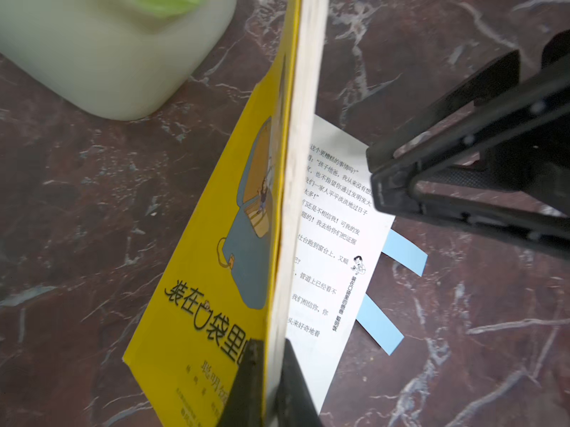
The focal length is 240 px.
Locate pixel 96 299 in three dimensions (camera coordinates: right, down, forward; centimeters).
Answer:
(-14.3, 6.1, 16.9)

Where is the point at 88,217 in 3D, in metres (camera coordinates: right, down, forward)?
(-0.156, 0.003, 0.177)

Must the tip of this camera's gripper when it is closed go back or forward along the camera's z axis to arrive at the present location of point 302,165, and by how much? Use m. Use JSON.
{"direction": "back", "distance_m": 0.038}

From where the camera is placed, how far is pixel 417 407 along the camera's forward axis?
204mm

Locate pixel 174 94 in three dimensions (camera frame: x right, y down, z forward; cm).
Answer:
(-10.1, -10.1, 20.8)

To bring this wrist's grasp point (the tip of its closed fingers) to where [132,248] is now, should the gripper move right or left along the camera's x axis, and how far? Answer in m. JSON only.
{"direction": "left", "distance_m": 0.113}

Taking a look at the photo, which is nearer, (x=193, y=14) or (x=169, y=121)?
(x=193, y=14)

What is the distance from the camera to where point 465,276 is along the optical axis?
0.769 feet

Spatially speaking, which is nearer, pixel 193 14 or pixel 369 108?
pixel 193 14

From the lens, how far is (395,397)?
7.94 inches

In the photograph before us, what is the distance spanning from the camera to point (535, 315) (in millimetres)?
242

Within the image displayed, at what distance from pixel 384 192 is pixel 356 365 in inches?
6.39

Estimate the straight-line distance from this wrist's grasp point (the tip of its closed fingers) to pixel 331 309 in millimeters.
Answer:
97

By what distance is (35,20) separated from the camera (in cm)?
10.2

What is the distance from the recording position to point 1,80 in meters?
0.180

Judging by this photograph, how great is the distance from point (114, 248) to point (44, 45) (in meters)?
0.125

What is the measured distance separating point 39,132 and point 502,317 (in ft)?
1.411

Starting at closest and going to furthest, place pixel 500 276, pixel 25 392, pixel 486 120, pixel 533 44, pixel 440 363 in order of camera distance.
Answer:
1. pixel 486 120
2. pixel 25 392
3. pixel 440 363
4. pixel 500 276
5. pixel 533 44

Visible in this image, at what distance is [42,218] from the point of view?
0.170m

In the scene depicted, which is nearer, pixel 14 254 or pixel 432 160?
pixel 432 160

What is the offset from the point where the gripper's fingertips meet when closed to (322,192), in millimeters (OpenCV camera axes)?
(36, -65, 93)

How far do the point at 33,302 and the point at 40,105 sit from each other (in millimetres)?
149

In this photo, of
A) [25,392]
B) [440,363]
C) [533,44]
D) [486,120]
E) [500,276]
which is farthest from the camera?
[533,44]

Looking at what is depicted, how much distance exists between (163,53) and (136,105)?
4.4 centimetres

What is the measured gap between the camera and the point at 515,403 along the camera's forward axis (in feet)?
0.731

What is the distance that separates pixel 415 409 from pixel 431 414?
0.014 m

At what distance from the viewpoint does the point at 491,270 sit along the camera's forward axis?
0.241 m
